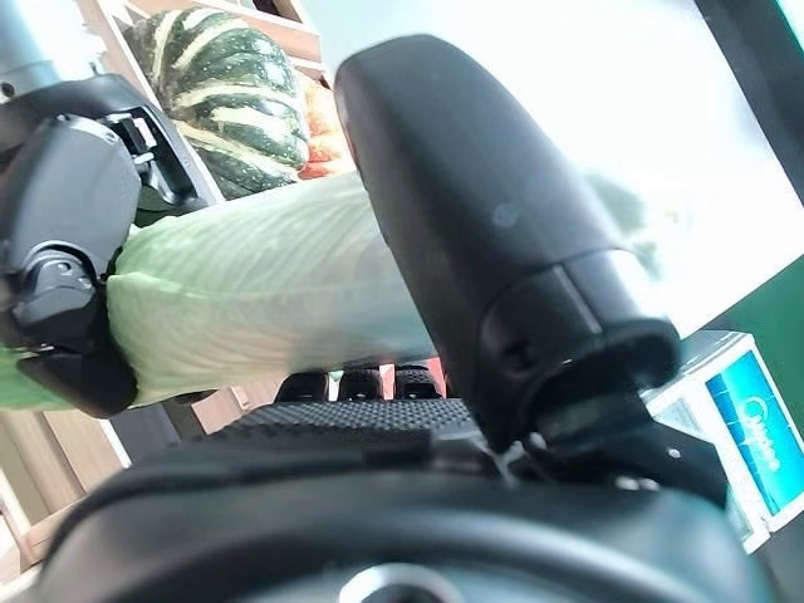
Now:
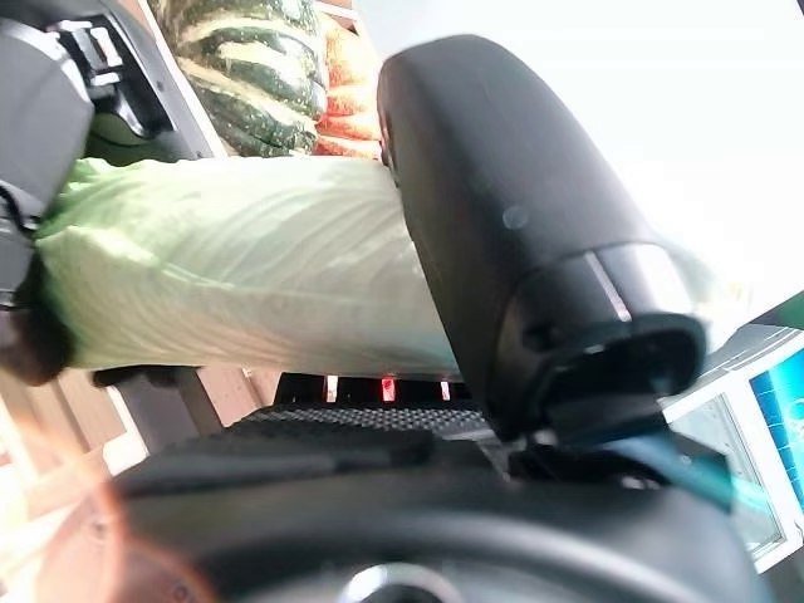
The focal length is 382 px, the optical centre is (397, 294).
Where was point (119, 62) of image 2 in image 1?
[154, 143]
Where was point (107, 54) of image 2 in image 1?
[145, 138]
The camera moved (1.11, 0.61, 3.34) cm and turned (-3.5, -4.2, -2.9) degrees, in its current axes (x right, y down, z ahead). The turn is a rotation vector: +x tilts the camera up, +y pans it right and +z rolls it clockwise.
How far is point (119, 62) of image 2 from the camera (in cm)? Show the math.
Match in image 1: (154, 143)
Lens distortion: small
Corrected for the turn = (154, 143) rotated by (3.5, 4.2, 2.9) degrees = (194, 111)
Shift in x = 194 - 119 = 75 px
Pixels from centre = 194 - 397 = -203 px
Depth = (focal length · move right - pixels from centre · move ahead) / shift = (382 · 1.11 - (-203) · 3.34) / 75 = (424.02 - (-678.02)) / 75 = 1102.04 / 75 = 14.7 cm
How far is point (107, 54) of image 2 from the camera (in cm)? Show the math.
Match in image 1: (145, 138)
Lens distortion: small
Corrected for the turn = (145, 138) rotated by (3.5, 4.2, 2.9) degrees = (186, 106)
Shift in x = 186 - 107 = 79 px
Pixels from centre = 186 - 397 = -211 px
Depth = (focal length · move right - pixels from centre · move ahead) / shift = (382 · 1.11 - (-211) · 3.34) / 79 = (424.02 - (-704.74)) / 79 = 1128.76 / 79 = 14.3 cm
